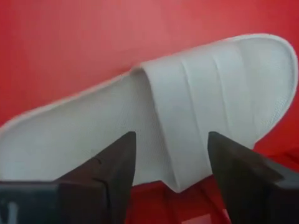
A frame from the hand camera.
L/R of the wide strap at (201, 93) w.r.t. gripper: right
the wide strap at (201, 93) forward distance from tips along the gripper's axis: 44 mm
